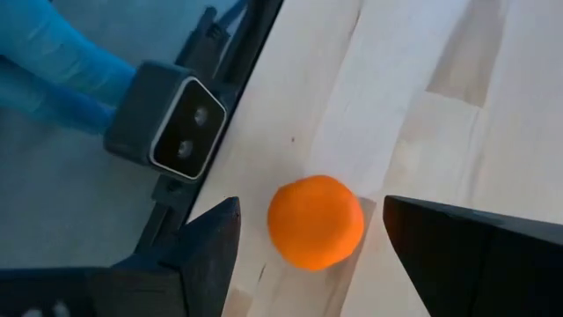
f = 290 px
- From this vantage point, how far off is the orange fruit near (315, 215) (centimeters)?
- 12.3 cm
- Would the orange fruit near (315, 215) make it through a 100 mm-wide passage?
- yep
